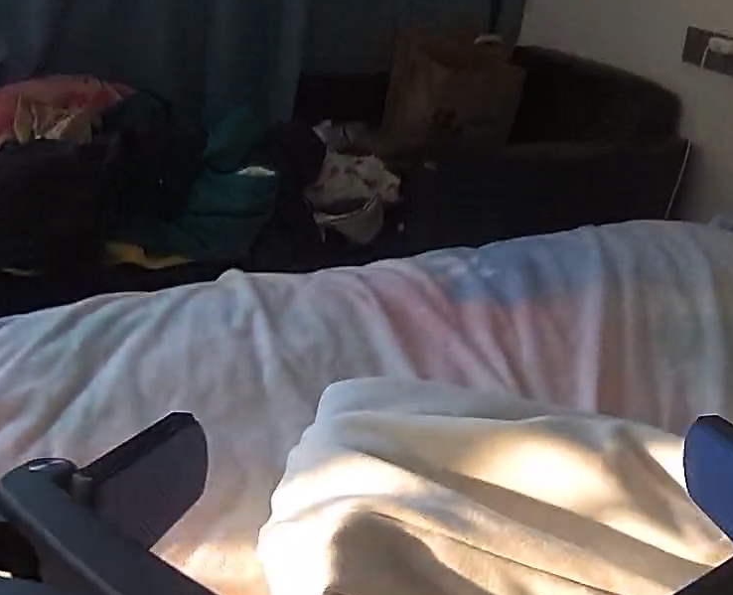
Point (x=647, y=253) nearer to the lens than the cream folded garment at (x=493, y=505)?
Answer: No.
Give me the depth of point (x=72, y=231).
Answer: 110.7 cm.
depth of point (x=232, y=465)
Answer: 54.1 cm.
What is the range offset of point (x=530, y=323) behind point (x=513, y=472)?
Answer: 30.5 cm.
